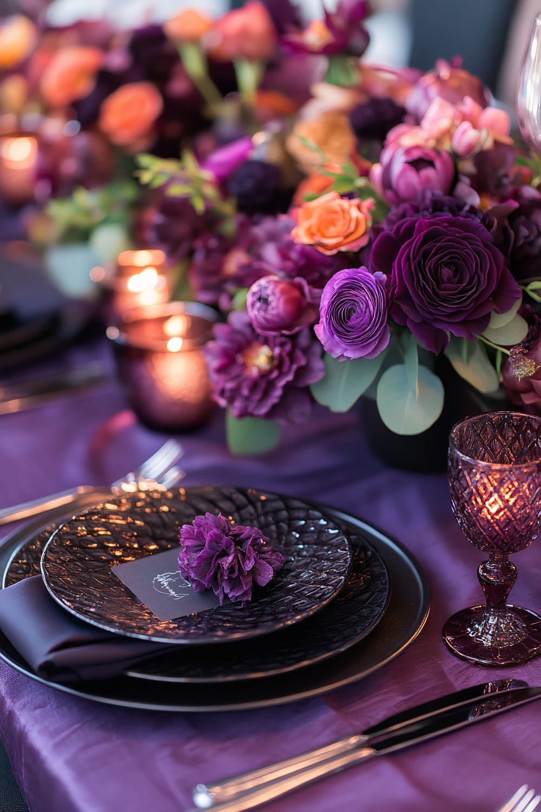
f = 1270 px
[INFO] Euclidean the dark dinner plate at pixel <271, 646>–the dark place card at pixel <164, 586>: 9.8 cm
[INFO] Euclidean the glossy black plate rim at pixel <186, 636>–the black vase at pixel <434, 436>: 35.6 cm
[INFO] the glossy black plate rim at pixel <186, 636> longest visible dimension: 19.3 cm
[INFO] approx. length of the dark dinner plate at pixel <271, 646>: 24.2 cm
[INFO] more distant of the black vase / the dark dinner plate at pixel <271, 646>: the black vase
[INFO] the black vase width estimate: 11.8 cm
